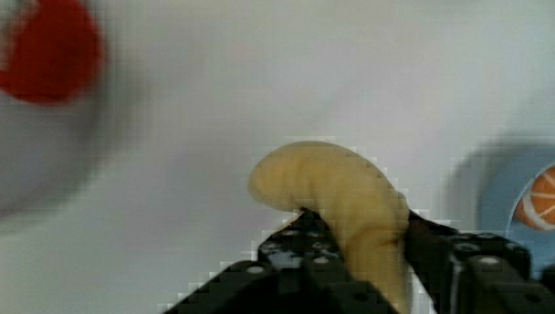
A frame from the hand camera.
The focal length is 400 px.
The z-distance from the camera to the spot at (17, 245) is 27 centimeters.
The estimated distance from the spot at (276, 107) to the spot at (234, 174) is 5 centimeters.
distance from the spot at (140, 200) to the spot at (176, 156) is roughly 4 centimeters
